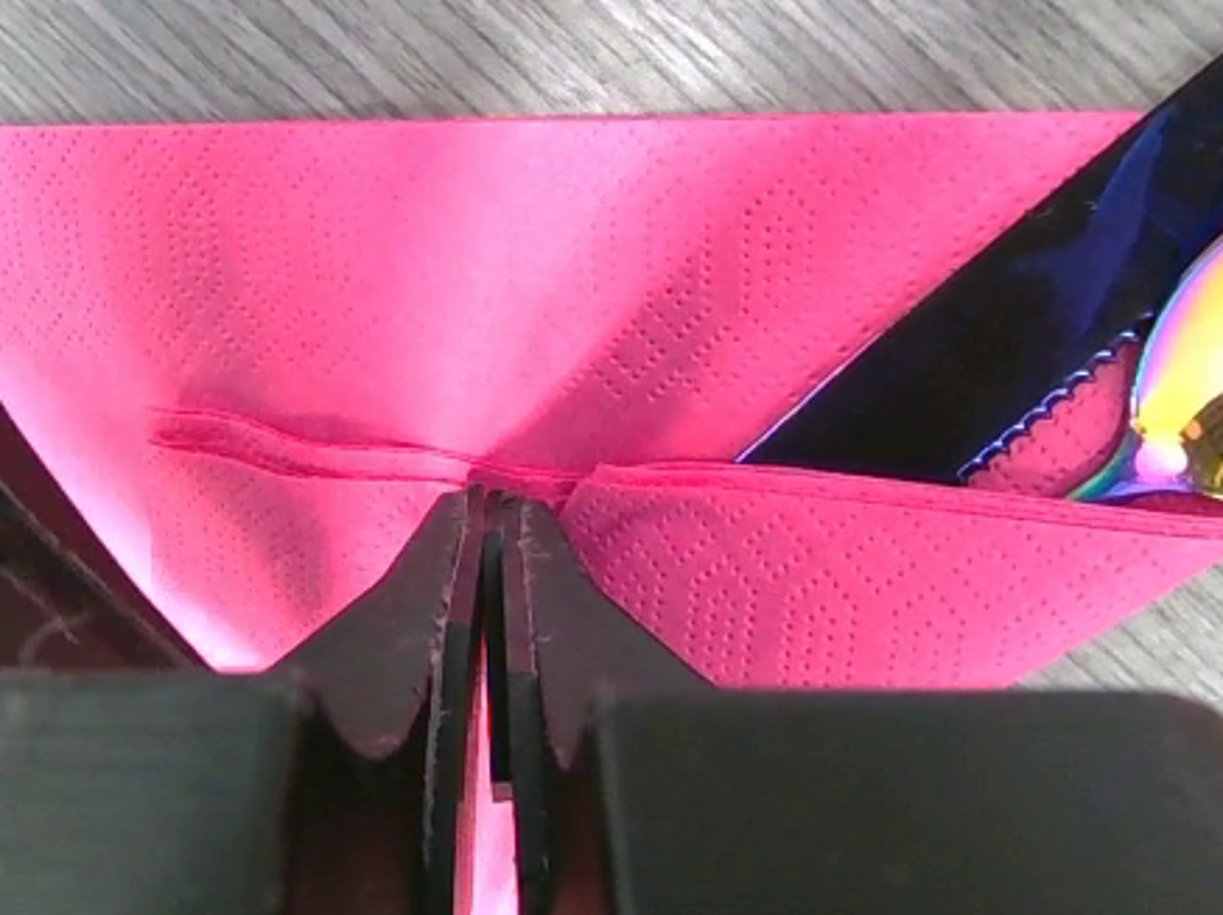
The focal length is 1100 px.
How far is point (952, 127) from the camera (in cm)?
12.2
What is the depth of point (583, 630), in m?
0.096
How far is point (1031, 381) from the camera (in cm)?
12.2
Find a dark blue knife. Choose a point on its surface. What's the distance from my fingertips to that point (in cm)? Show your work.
Where the fingertips would meet: pixel (492, 528), depth ~ 14.9 cm
Dark blue knife: pixel (1084, 270), depth ~ 11.8 cm
Forward = object depth - fingertip depth = 11.8 - 14.9 = -3.1 cm
Right of the fingertips ~ 6.5 cm
Down from the fingertips ~ -3.2 cm
Straight-line distance = sqrt(forward**2 + right**2 + down**2) = sqrt((-3.1)**2 + 6.5**2 + (-3.2)**2) = 7.9 cm
